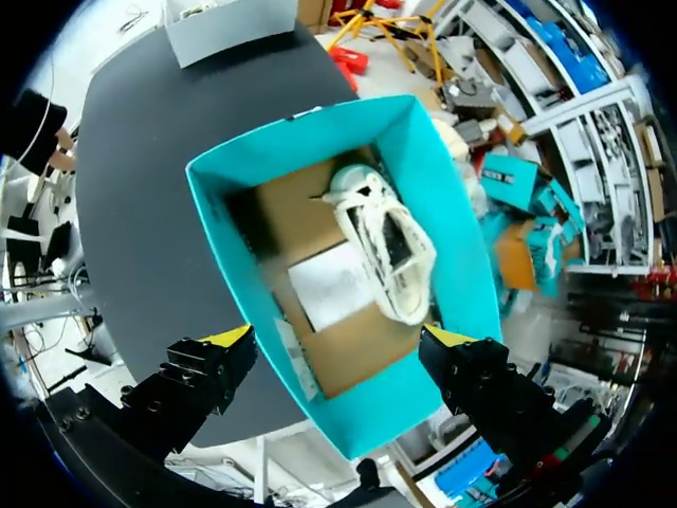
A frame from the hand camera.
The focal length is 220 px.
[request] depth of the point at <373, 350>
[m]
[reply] About 0.37 m.
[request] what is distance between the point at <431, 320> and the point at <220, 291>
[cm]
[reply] About 38 cm.
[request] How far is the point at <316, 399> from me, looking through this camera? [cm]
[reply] About 26 cm.
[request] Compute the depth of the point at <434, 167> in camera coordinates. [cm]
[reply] About 27 cm.
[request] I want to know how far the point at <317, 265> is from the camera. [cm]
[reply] About 35 cm.
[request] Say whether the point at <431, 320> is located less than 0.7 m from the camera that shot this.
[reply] Yes.
